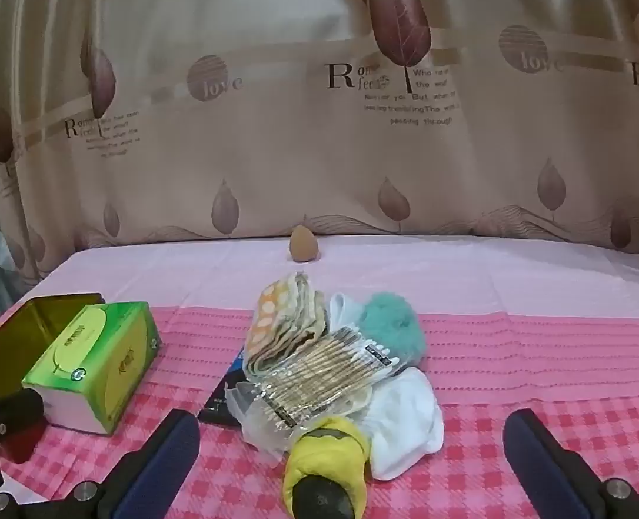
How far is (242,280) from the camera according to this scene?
502 mm

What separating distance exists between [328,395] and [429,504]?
0.103 metres

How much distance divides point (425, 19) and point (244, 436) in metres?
0.494

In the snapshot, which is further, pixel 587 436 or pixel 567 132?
pixel 567 132

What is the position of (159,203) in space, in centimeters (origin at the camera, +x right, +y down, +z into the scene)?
(-30.5, -11.2, 64.2)

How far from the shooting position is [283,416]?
222mm

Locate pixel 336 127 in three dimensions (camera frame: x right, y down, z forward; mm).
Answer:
(23, -199, 523)

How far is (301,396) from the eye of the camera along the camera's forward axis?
235mm

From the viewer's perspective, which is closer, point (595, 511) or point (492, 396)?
point (595, 511)

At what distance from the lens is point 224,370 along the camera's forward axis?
0.336 m

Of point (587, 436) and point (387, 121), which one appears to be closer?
point (587, 436)

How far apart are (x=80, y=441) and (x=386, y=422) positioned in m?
0.278

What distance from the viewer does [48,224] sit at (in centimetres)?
65.7

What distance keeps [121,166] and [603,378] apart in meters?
0.814

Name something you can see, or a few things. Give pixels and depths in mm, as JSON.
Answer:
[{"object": "white sock", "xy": [406, 426], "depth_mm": 215}, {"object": "dotted folded cloth", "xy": [278, 325], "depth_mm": 297}, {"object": "small brown egg-shaped sponge", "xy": [303, 244], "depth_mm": 526}, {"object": "teal fluffy puff", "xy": [392, 325], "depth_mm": 305}, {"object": "green tissue pack", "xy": [96, 367], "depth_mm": 258}]

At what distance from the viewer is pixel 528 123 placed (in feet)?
1.496

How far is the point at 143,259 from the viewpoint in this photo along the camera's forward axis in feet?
2.017

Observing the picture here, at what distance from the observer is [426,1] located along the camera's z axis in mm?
408
